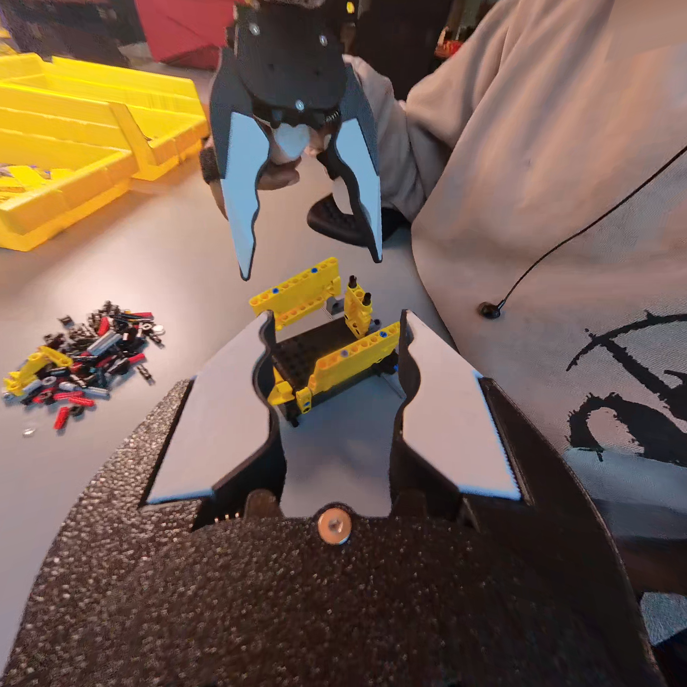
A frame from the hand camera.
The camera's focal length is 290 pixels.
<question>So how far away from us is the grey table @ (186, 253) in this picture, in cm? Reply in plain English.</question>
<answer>From where the picture was taken, the grey table @ (186, 253) is about 34.7 centimetres away.</answer>
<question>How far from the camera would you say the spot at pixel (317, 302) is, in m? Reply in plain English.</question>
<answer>The z-distance from the camera to the spot at pixel (317, 302) is 0.227 metres.</answer>
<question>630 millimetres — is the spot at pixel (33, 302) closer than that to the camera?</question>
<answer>Yes</answer>
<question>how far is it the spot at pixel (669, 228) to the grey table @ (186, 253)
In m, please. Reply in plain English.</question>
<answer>The distance separating the spot at pixel (669, 228) and the grey table @ (186, 253) is roughly 0.414 metres.</answer>
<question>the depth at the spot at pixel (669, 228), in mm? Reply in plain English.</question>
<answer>The spot at pixel (669, 228) is at a depth of 154 millimetres.</answer>
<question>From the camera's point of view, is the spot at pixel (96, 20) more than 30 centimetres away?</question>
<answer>Yes</answer>
